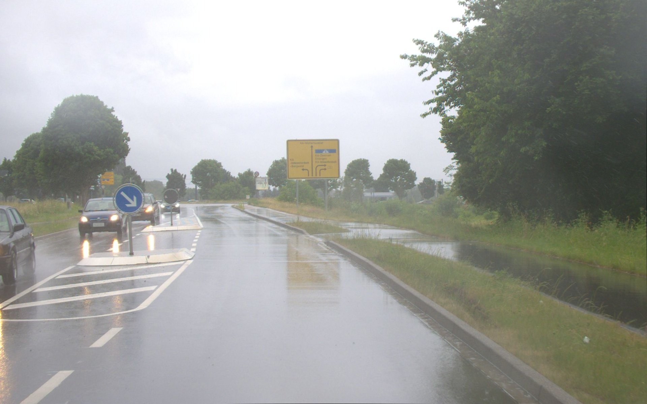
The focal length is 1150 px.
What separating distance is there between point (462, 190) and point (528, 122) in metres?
29.5

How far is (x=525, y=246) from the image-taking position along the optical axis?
92.0ft

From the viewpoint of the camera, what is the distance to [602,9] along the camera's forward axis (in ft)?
103

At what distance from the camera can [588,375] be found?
8767mm

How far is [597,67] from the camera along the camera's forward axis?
3111 centimetres

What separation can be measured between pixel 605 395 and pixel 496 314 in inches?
186

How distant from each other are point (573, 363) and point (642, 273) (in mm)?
10609

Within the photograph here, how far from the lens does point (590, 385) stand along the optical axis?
8.21m

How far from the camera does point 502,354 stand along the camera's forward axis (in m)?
9.95

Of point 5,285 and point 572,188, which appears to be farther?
point 572,188

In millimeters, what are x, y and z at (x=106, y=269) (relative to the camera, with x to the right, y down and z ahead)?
(-4179, 1376, 22454)

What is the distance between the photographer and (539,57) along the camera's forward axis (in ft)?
105

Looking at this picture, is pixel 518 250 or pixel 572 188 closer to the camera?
pixel 518 250

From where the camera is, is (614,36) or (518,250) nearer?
(518,250)

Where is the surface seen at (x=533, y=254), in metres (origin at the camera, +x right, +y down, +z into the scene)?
(5.02, 1.33, 27.29)

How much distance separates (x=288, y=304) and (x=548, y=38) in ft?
159

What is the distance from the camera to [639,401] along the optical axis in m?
7.83

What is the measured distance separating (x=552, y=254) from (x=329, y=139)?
177 ft

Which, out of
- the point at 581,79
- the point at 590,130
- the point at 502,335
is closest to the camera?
the point at 502,335

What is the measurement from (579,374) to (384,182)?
69.9 metres

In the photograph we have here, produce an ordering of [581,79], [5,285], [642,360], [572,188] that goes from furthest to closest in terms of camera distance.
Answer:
[572,188], [581,79], [5,285], [642,360]

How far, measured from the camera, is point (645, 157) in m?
38.4

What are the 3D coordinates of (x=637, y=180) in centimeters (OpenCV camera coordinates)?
(1050, -57, 3832)
